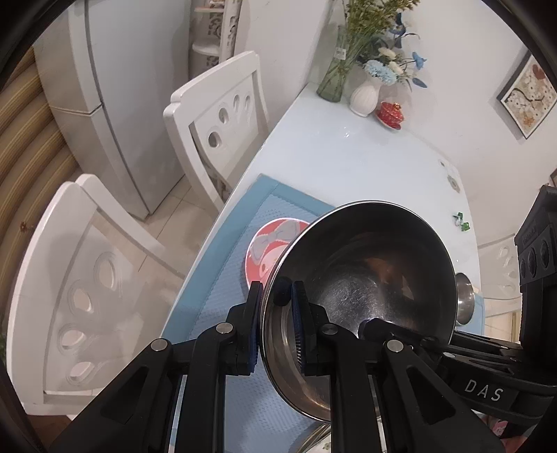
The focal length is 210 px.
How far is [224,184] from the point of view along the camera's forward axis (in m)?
0.409

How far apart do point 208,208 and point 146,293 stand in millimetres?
189

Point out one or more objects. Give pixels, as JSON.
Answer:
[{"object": "glass vase", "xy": [332, 76]}]

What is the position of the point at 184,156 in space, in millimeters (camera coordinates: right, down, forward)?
(-134, -113, 281)

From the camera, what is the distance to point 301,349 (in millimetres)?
74

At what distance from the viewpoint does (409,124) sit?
573 millimetres

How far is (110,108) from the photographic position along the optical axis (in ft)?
1.312

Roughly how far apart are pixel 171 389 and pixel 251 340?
0.122ft

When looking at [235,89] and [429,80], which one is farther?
[429,80]

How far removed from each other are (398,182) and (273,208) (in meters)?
0.333

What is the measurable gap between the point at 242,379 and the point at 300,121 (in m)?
0.521

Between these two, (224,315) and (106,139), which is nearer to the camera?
(224,315)

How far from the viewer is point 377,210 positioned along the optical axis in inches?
4.72

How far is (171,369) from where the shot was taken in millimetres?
61

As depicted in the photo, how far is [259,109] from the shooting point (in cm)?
47.4

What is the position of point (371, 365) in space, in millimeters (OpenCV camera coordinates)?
(36, 49, 64)

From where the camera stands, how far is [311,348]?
0.234 feet

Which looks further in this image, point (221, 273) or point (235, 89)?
point (235, 89)
